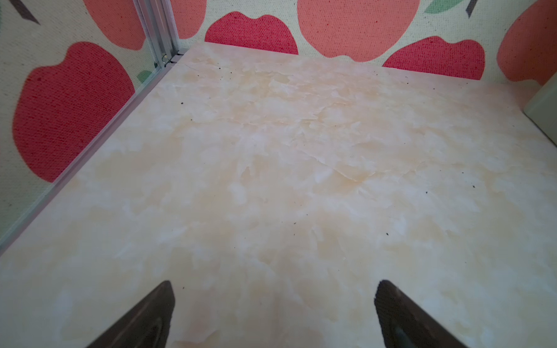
[INFO] estimated depth of point [208, 305] (cm): 14
[INFO] point [50, 139] observed depth (cm): 23
[INFO] far object point [43, 121] vs point [242, 333]: point [43, 121]
[INFO] point [324, 340] range from camera (cm): 14
[INFO] depth at point [392, 12] (cm): 33
[INFO] distance from camera to point [148, 36] (cm): 37
[INFO] measured distance point [208, 305] to point [324, 340] (cm): 8
[INFO] Distance (point [50, 139], point [148, 36]) (cm): 24
